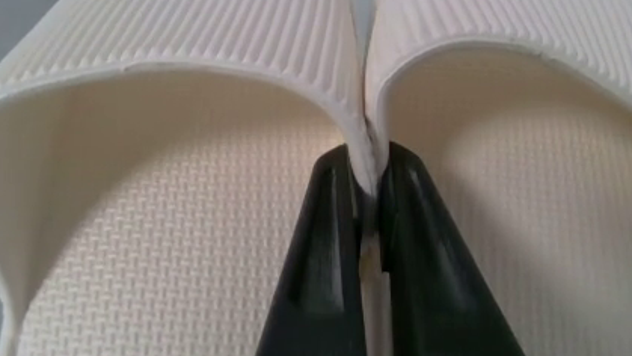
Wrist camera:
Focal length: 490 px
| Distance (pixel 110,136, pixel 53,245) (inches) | 2.0 |
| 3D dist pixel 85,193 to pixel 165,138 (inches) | 1.6 |
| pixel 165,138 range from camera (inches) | 8.6 |
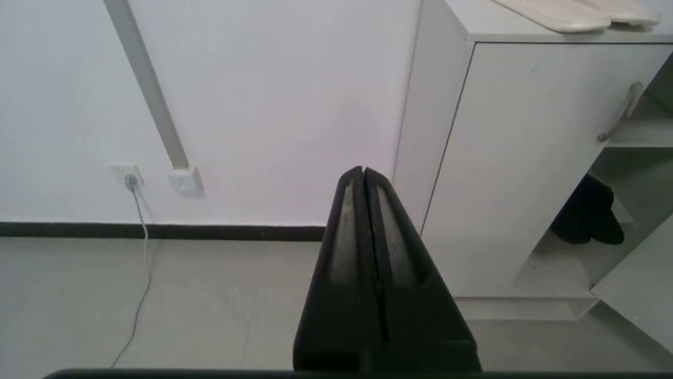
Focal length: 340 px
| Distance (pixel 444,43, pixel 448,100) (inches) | 3.3 |
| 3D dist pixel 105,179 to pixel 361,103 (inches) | 28.8 |
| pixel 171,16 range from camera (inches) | 26.1 |
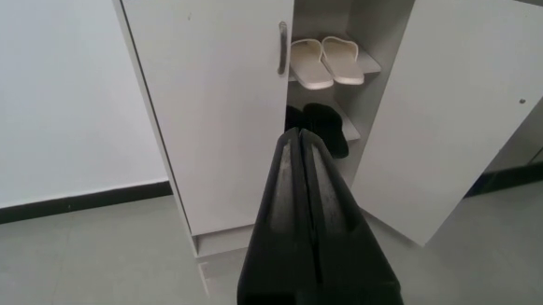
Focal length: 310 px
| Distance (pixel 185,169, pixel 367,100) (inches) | 18.5 |
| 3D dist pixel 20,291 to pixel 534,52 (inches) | 50.9 |
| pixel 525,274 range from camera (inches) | 38.0 |
